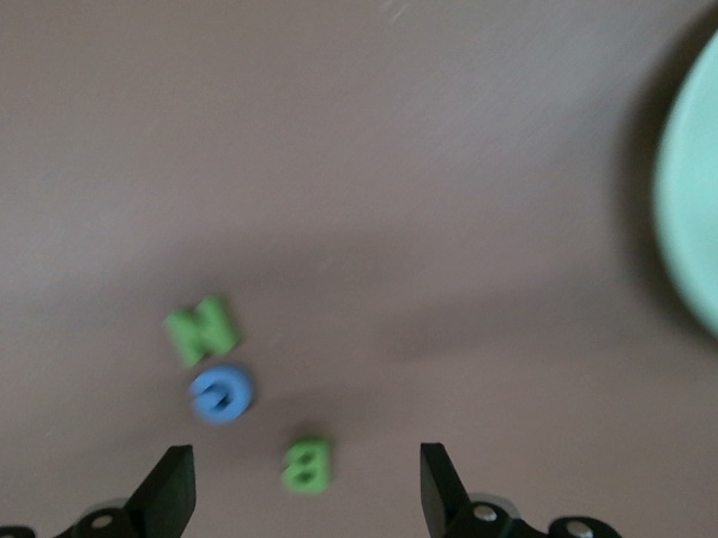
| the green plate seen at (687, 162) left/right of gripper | right |
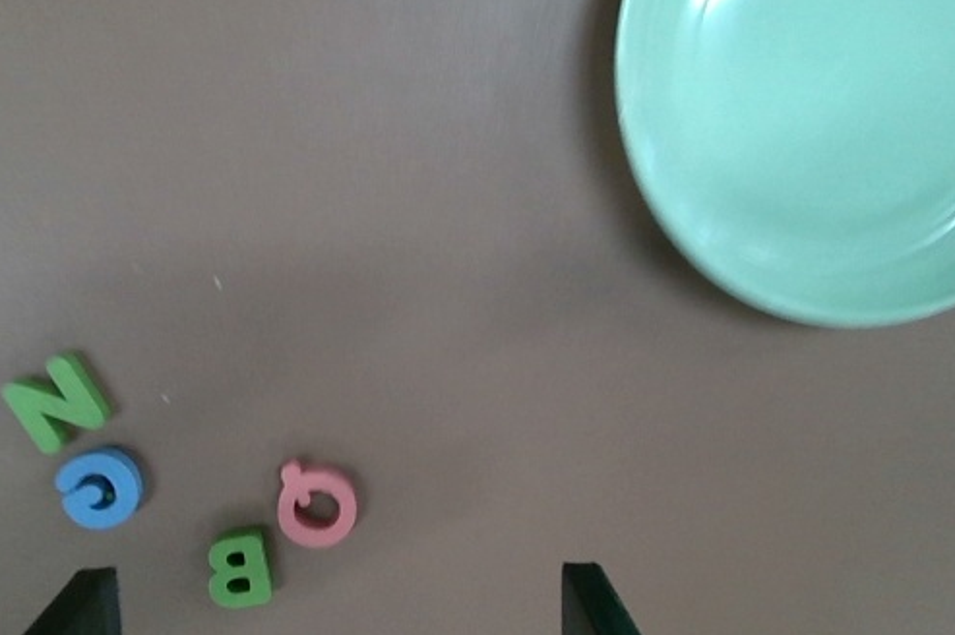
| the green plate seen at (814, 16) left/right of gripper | right |
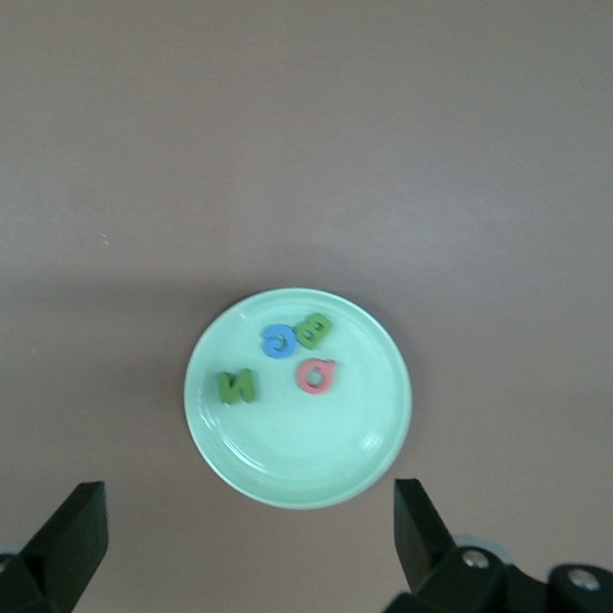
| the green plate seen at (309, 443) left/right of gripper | right |
